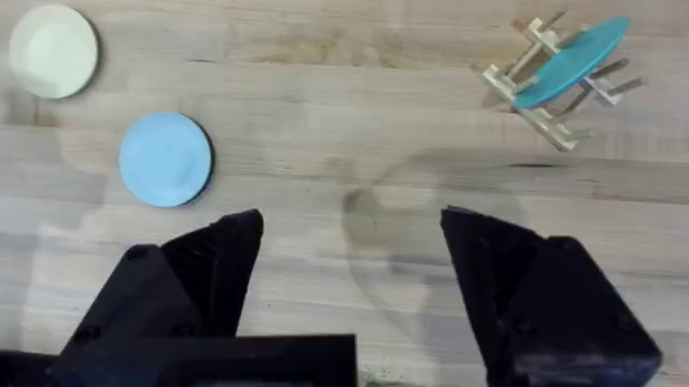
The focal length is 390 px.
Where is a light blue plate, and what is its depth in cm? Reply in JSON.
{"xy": [165, 157], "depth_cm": 47.5}
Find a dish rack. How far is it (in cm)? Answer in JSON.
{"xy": [556, 131], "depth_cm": 42.9}
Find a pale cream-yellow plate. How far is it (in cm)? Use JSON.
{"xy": [53, 49], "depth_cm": 48.5}
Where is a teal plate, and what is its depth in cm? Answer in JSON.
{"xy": [571, 62], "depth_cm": 36.5}
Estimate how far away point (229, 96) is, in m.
0.471
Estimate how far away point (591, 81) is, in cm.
42.3
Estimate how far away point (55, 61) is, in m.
0.485
